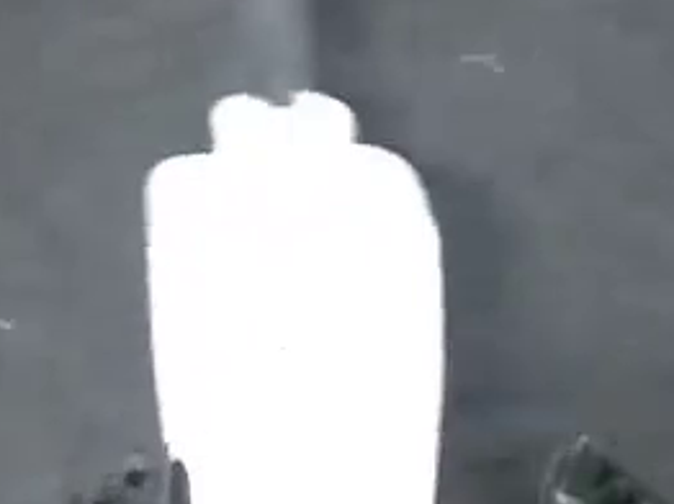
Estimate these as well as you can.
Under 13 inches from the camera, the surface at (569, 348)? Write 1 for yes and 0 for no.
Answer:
1
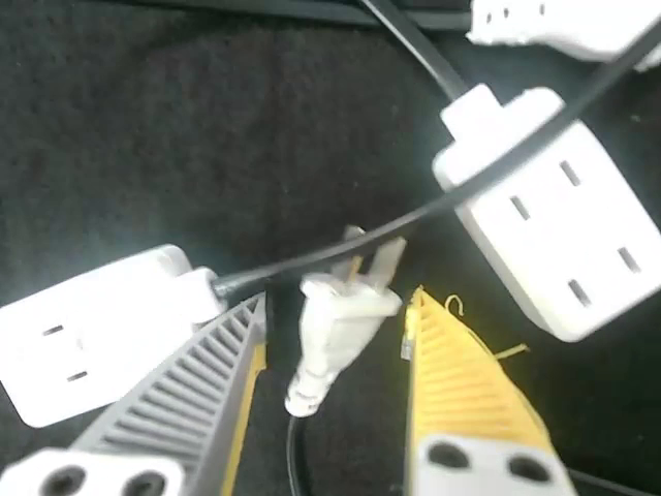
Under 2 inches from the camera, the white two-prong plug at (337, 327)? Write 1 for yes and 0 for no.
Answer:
0
